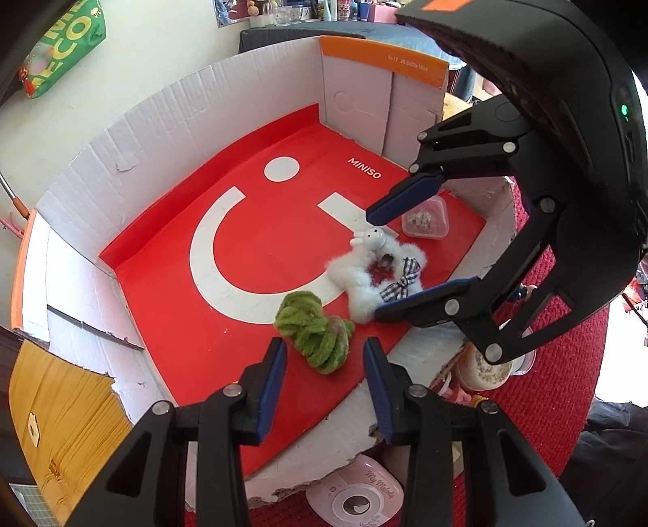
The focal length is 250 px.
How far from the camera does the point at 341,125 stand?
223 mm

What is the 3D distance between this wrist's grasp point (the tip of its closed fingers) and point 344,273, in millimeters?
45

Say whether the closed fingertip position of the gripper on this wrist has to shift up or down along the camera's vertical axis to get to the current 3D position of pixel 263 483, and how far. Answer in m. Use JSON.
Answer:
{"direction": "down", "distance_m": 0.066}

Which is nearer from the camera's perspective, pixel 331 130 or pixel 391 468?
pixel 391 468

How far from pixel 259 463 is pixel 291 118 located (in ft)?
0.921

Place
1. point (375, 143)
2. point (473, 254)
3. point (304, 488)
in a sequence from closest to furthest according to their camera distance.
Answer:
point (304, 488), point (473, 254), point (375, 143)

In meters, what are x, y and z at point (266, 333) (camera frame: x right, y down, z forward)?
(-0.036, 0.032, 0.146)

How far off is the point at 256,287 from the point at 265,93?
0.169 metres

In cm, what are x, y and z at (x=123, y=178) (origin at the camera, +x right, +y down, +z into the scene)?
(-15.2, -7.8, 12.9)

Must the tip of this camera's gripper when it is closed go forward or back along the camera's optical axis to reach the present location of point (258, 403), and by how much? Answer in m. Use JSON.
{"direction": "back", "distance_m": 0.056}

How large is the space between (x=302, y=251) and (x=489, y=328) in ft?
0.412

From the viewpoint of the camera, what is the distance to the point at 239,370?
0.136 m

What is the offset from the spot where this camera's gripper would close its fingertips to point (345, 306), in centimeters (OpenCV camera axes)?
(1.3, -1.9, 2.0)

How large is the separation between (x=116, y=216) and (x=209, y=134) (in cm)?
10.2

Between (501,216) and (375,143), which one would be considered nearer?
(501,216)

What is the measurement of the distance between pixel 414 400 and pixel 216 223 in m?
0.183

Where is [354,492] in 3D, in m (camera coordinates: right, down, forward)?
(0.015, 0.105, 0.090)

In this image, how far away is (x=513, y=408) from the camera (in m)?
0.120

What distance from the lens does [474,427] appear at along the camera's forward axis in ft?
0.204

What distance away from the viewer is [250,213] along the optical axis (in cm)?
18.7

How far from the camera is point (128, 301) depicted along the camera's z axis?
0.156 meters

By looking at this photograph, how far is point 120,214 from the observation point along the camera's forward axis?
5.64 inches

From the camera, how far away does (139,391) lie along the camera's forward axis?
106 mm

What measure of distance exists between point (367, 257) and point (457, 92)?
175.8 centimetres

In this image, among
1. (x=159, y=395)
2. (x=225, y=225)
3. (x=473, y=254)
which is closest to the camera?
(x=159, y=395)

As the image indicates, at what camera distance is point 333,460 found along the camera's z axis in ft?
0.286

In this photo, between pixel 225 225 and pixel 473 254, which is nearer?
pixel 473 254
